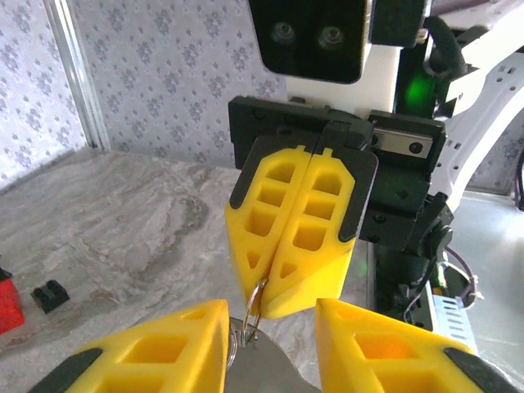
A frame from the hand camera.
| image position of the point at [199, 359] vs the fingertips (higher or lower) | lower |
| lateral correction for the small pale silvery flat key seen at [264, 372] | left: 0.2 inches |
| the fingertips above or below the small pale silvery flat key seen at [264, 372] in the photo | above |
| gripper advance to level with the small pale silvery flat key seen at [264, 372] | 6.5 inches |
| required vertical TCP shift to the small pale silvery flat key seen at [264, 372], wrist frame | down: 10.1 inches |
